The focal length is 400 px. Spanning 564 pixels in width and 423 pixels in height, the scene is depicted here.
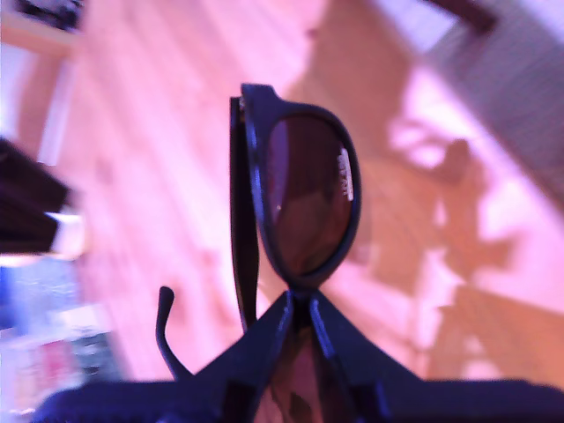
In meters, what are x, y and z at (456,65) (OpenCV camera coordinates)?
(0.077, -0.068, 0.182)

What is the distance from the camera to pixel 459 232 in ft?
0.598

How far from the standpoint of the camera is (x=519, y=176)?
0.163 metres

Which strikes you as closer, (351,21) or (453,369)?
(453,369)

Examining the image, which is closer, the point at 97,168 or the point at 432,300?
the point at 432,300

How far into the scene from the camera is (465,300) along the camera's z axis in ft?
0.602

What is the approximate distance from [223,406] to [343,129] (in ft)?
0.288

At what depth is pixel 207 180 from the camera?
1.056 feet

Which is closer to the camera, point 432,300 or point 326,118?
point 326,118

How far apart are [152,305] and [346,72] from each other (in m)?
0.315

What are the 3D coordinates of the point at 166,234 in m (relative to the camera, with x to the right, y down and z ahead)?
(-0.116, 0.018, 0.381)

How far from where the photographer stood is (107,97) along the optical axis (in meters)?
0.444

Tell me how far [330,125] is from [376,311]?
0.131m

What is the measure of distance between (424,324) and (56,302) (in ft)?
1.926

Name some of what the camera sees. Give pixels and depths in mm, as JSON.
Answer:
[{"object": "sunglasses", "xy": [304, 194], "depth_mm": 118}]

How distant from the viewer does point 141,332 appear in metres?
0.445

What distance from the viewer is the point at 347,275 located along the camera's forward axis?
230 mm

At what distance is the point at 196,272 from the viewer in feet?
1.142
